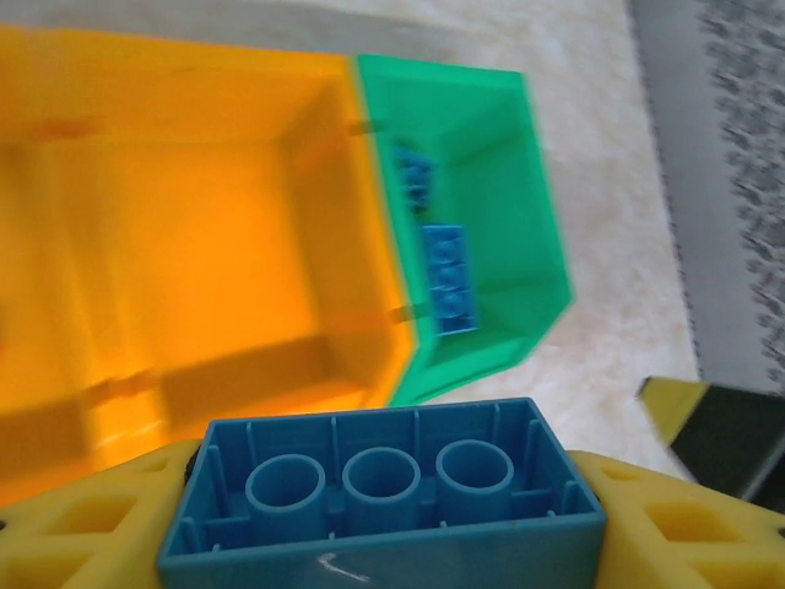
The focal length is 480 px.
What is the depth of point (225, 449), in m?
0.090
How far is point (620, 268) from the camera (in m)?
0.457
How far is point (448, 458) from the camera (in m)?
0.085
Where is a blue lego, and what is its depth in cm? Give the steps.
Position in the image: (464, 496)
Endpoints: (184, 493), (593, 493)
Size in pixels = 593 - 184 = 409 px
True size ≈ 6.5 cm
Depth = focal length * true size / size in pixels = 480 * 6.5 / 409 = 7.6 cm
